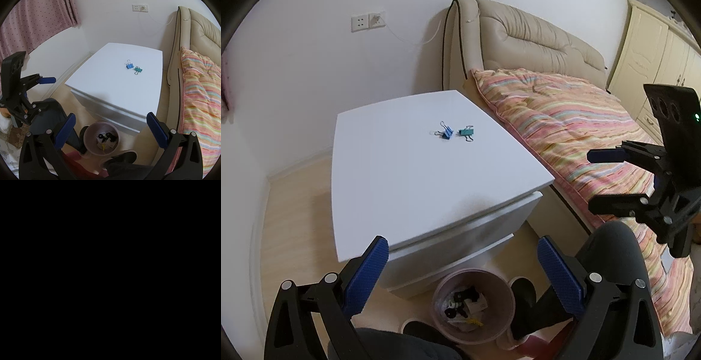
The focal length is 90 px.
Farther one, the spot at <119, 78> or the dark shoe at <124, 158>? the dark shoe at <124, 158>
I'm trying to figure out if the spot at <157, 139> or the spot at <64, 94> is closer to the camera. Which? the spot at <157, 139>
Guess how far the spot at <46, 91> is from the lens. No need to be exact. 91 cm
how far the dark shoe at <124, 158> from the spot at <103, 52>
No need to be exact. 67 cm
Is the spot at <38, 102> out past 6.2 cm from the camera? yes
Estimate the camera's range to the spot at <77, 156>. No need to be exact. 48 cm
